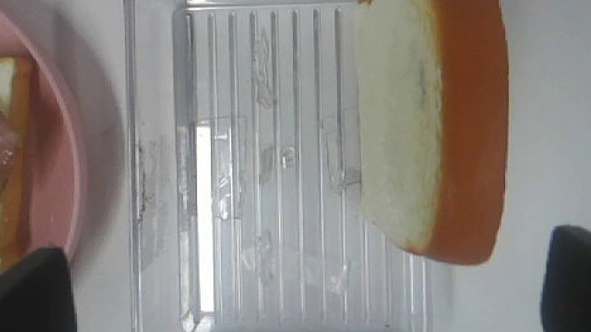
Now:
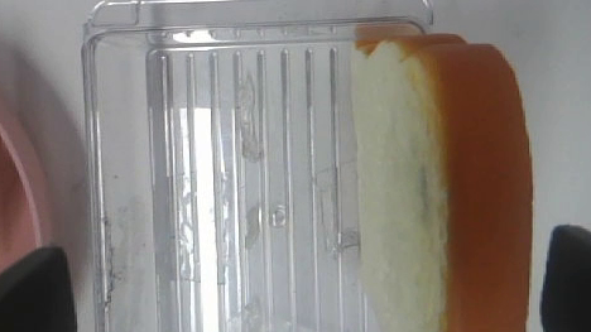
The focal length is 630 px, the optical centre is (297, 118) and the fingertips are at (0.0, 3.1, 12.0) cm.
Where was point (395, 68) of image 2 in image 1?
out of view
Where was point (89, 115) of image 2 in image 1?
[128, 56]
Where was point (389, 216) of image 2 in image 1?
[390, 123]
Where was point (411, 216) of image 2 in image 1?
[411, 108]
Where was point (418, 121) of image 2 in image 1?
[416, 26]
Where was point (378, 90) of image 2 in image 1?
[380, 24]
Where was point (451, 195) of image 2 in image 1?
[445, 69]
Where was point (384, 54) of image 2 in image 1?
out of view
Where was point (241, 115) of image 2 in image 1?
[257, 67]
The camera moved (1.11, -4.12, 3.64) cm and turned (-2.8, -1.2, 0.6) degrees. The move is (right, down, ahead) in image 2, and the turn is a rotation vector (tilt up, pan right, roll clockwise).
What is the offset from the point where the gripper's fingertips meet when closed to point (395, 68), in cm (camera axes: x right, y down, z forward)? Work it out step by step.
In image 1: out of view, so can't triangulate
Estimated depth: about 18.7 cm
Right of the camera = (x - centre x) * depth / focal length = (395 - 297) * 18.7 / 630 = 2.9 cm
Down from the camera = (y - centre y) * depth / focal length = (68 - 118) * 18.7 / 630 = -1.5 cm
Offset = (right, down, depth) - fingertips = (2.9, -1.5, 18.7) - (0.0, 3.1, 12.0) = (2.9, -4.6, 6.7) cm
Between the fingers? no
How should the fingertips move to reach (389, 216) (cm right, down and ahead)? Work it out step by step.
In image 1: (390, 123)
Lens distortion: small
With the camera's turn undone = (390, 123) rotated by (2.8, 1.2, -0.6) degrees = (403, 91)
Parallax in y = 91 - 216 = -125 px
Pixels from centre = 91 - 118 = -27 px
Depth = (focal length * move down - pixels from centre * move ahead) / parallax = (630 * (-4.12) - (-27) * 3.64) / (-125) = (-2595.6 - (-98.28)) / (-125) = -2497.32 / (-125) = 20.0 cm
Right of the camera = (x - centre x) * depth / focal length = (389 - 297) * 20.0 / 630 = 2.9 cm
Down from the camera = (y - centre y) * depth / focal length = (216 - 118) * 20.0 / 630 = 3.1 cm
Offset = (right, down, depth) - fingertips = (2.9, 3.1, 20.0) - (0.0, 3.1, 12.0) = (2.9, 0.0, 8.0) cm
Between the fingers? no
